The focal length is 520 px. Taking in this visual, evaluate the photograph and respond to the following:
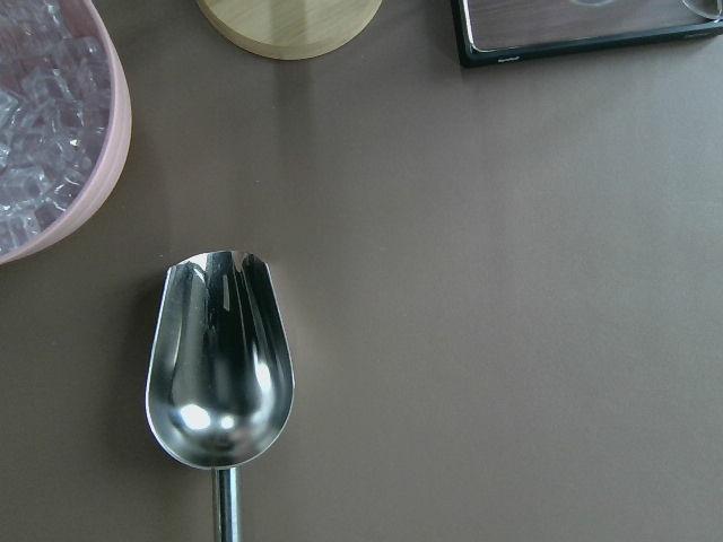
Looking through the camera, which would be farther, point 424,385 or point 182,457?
point 424,385

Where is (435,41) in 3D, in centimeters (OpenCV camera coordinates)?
(5.5, -17.4, 39.9)

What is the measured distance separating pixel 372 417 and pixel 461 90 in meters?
0.26

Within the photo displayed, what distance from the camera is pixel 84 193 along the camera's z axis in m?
0.29

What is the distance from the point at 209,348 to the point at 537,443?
25.1 centimetres

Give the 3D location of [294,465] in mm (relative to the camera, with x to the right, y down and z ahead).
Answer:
(-51, 145, 386)

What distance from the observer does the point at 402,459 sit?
38.9 centimetres

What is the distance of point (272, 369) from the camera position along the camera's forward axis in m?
0.36

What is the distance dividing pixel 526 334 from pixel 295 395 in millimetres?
180

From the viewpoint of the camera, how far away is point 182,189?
0.39 m

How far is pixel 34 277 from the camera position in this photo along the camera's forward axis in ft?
1.26

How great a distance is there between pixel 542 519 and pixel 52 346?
1.265 feet

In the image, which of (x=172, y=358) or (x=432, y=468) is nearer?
(x=172, y=358)

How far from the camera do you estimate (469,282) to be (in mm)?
394

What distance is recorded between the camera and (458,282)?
394 millimetres

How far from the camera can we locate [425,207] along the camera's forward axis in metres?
0.39

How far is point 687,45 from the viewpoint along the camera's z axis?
405mm

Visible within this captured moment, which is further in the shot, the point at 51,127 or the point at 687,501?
the point at 687,501

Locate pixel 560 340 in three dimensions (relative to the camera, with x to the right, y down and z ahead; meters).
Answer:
(0.150, 0.054, 0.395)

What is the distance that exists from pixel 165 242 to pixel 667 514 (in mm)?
430

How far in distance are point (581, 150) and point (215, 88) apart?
0.28 metres
